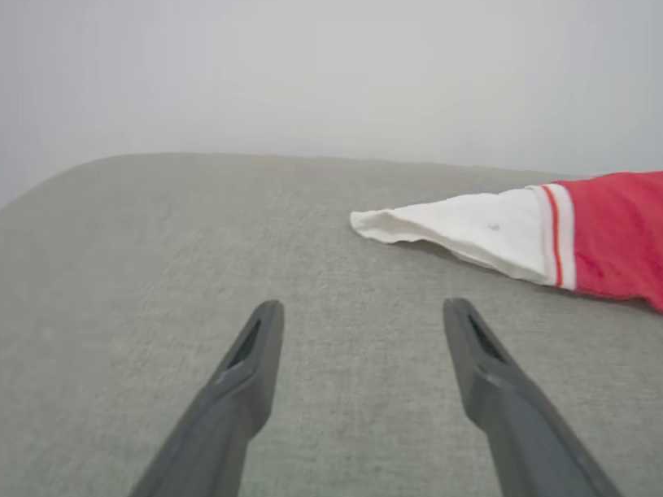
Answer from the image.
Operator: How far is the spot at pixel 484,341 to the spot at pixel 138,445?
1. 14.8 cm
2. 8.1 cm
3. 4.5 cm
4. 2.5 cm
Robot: 1
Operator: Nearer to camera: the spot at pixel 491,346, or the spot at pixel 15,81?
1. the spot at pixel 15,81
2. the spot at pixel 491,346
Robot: 2
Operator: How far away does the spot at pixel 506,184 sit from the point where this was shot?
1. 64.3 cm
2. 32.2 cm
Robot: 2
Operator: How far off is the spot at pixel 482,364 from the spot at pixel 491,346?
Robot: 0.8 cm
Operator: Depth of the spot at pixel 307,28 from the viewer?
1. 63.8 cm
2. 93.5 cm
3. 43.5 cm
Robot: 3
